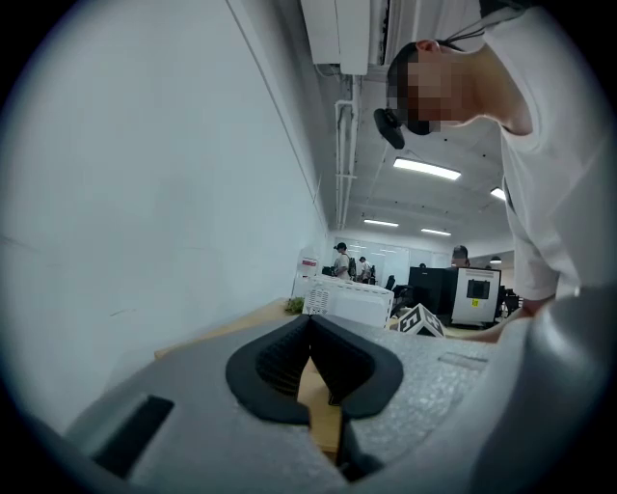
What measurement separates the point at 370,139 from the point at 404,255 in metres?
4.06

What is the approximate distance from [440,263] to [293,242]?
233.66 inches

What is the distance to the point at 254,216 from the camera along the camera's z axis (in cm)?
90.4

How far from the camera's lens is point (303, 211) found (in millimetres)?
1973

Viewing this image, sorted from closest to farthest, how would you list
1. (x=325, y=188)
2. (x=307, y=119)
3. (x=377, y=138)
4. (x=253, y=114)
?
1. (x=253, y=114)
2. (x=307, y=119)
3. (x=377, y=138)
4. (x=325, y=188)

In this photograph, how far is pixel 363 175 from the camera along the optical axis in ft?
11.86

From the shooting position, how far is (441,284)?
1122 millimetres

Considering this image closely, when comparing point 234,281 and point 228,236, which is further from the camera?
point 234,281

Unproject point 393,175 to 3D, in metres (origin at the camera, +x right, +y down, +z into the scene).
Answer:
(2.232, -1.854, 3.284)

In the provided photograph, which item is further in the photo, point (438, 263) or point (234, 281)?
point (438, 263)

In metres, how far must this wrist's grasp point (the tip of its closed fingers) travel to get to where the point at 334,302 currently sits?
0.67

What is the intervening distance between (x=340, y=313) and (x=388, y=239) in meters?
4.98

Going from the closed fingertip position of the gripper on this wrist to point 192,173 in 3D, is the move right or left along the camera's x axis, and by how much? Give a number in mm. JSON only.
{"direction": "left", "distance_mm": 447}

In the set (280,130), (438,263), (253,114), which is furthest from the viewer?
(438,263)

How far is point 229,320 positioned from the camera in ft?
2.53

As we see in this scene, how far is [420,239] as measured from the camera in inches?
182.23

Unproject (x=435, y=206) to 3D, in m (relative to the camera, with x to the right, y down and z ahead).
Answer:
(4.341, -1.330, 3.980)

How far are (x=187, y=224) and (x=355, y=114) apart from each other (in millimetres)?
1973

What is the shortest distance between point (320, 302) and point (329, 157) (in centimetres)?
317.2

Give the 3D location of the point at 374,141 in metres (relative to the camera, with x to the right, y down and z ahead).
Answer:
(1.334, -2.119, 2.432)

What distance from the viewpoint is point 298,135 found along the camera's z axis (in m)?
1.39

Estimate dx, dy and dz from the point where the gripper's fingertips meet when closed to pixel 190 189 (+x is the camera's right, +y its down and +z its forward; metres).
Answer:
(-0.455, -0.266, 0.331)

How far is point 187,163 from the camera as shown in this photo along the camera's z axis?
39.7cm

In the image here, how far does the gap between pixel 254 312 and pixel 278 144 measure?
1.20m

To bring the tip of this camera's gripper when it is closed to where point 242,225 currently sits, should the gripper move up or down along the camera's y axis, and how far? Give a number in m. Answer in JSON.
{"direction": "up", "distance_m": 0.173}

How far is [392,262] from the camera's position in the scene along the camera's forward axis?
4.79 metres
